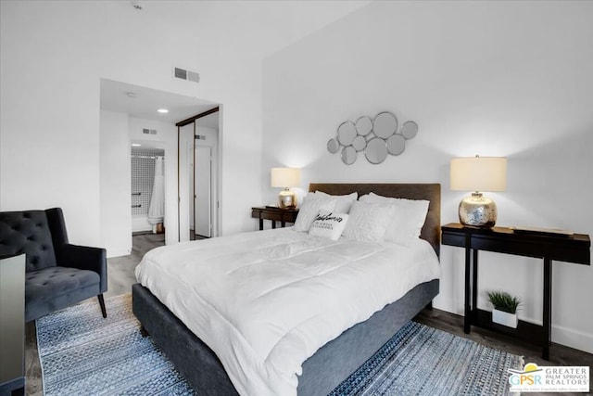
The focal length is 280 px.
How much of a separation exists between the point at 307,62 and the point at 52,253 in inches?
149

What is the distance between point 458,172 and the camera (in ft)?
7.68

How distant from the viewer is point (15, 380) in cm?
81

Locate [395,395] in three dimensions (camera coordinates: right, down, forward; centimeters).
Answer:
(57, 114, 164)

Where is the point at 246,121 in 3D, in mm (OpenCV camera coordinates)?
(-819, -1271, 4684)

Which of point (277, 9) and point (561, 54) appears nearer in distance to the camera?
point (561, 54)

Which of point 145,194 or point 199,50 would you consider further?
point 145,194

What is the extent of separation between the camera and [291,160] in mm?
4371

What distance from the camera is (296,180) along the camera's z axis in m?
4.11

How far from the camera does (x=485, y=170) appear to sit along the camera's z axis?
220 cm

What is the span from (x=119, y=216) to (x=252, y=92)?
312 cm

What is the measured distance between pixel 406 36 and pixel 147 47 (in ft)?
10.1

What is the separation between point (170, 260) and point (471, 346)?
2.35 meters

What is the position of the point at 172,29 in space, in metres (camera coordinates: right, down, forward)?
(-1.62, -2.21, 3.71)

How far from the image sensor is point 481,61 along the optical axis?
2549 millimetres

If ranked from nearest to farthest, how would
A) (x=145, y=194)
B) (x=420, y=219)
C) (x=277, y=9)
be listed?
(x=420, y=219) < (x=277, y=9) < (x=145, y=194)

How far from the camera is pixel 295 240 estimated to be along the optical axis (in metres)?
2.66

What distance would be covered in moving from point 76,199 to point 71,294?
1290 millimetres

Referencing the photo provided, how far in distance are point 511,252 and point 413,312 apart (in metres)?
0.86

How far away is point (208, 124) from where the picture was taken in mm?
5418

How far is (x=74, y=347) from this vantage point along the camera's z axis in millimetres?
2127

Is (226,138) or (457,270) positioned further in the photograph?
(226,138)

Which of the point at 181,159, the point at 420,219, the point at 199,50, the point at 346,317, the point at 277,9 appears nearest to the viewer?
the point at 346,317
